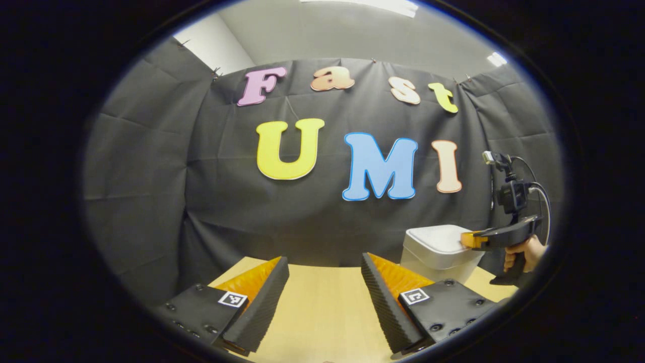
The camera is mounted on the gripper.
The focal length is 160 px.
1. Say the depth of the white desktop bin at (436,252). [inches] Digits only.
11.5
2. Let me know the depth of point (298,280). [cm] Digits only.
59.8
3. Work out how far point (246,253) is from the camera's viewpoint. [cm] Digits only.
77.4
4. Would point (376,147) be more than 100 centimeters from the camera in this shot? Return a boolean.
false
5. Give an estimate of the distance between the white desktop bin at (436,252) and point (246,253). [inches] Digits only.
35.3
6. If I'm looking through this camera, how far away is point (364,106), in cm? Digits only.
80.5
